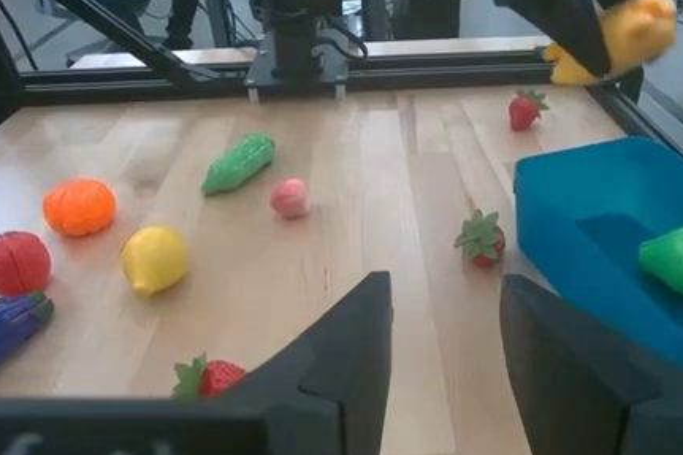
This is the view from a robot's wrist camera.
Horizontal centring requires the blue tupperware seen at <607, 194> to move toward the left.
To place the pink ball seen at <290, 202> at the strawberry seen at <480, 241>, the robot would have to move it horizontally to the right in the image.
